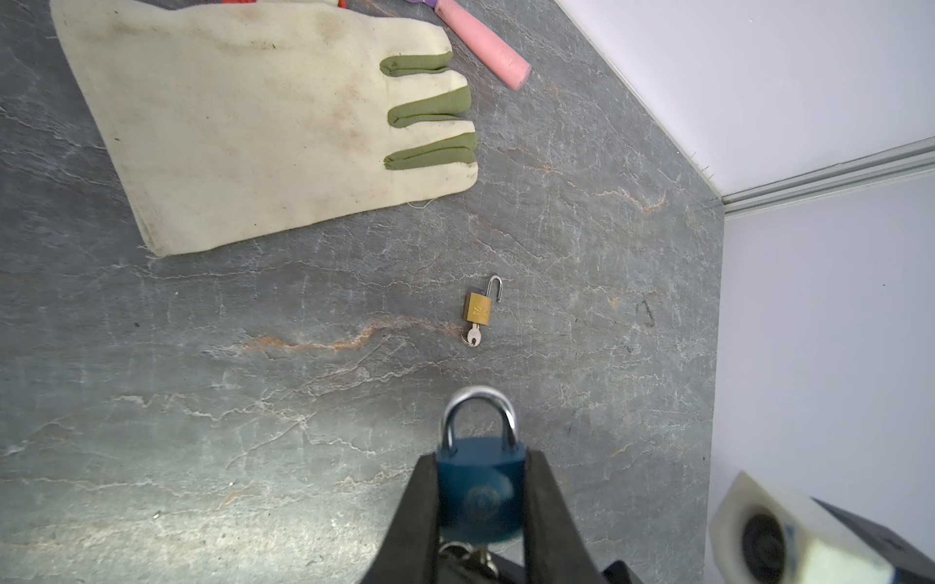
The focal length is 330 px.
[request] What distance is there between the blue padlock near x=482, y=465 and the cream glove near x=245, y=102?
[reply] Looks like 25.0 centimetres.
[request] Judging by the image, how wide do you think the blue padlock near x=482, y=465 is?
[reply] It's about 2.3 centimetres across.
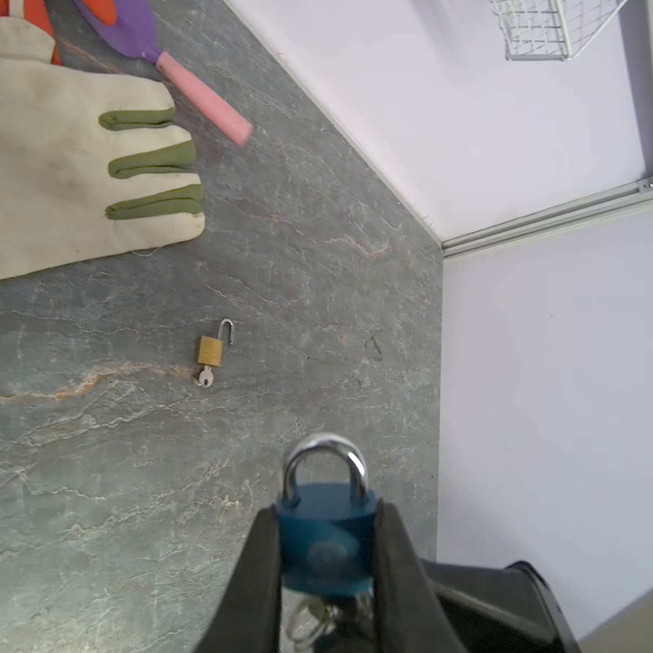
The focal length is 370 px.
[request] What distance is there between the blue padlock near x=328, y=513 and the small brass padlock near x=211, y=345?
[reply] Looks like 28.8 centimetres.
